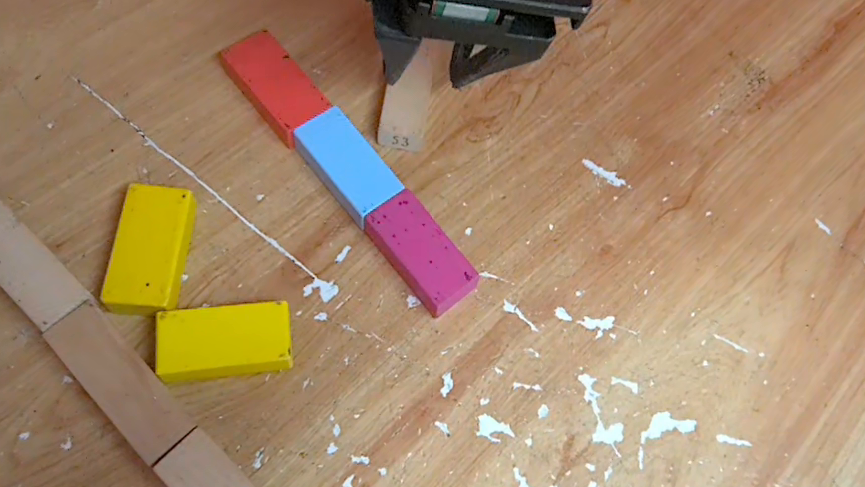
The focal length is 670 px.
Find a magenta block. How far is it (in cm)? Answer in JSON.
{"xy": [422, 253], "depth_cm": 34.1}
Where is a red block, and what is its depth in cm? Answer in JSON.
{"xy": [275, 85], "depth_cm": 36.4}
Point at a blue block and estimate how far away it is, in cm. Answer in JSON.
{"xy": [351, 165], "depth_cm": 35.2}
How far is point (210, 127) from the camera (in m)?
0.362
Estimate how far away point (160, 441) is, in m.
0.289
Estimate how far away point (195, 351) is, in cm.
30.4
